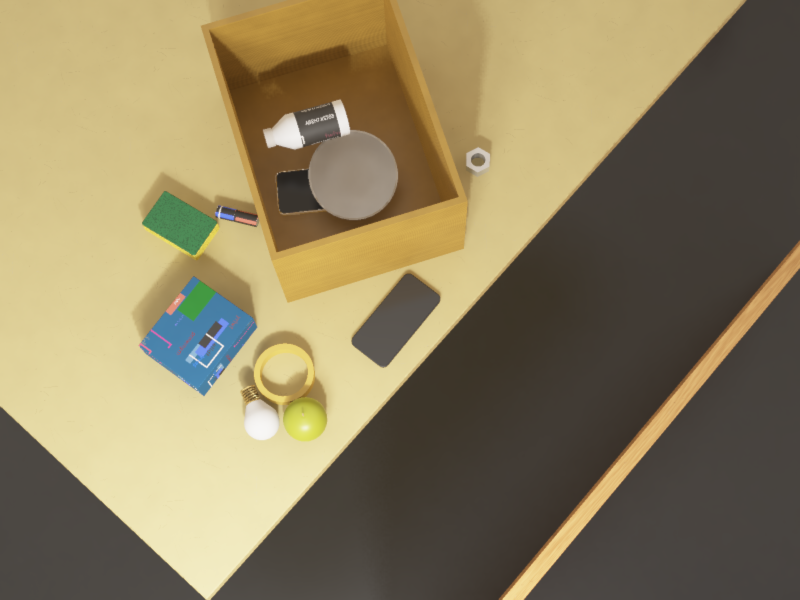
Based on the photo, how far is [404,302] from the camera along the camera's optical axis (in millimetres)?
2071

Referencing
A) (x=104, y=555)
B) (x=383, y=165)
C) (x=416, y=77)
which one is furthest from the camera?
(x=104, y=555)

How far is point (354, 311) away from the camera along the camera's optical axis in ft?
6.815

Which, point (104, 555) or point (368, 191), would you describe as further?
point (104, 555)

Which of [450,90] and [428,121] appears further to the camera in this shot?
[450,90]

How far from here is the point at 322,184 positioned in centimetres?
210.3

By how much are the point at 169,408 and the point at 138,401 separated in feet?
0.168

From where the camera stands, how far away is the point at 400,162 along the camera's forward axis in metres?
2.144

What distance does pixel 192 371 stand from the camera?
6.544 ft

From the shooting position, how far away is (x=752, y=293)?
9.988 feet

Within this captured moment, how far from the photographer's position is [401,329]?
2059 mm

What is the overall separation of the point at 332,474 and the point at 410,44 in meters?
1.271

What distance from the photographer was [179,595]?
287.8 centimetres

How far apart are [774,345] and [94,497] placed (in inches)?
63.45

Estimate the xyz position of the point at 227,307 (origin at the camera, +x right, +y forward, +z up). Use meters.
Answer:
(-0.271, 2.022, -0.012)

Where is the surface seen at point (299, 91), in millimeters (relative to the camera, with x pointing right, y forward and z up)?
(-170, 2185, 354)

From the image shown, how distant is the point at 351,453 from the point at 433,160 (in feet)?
3.550
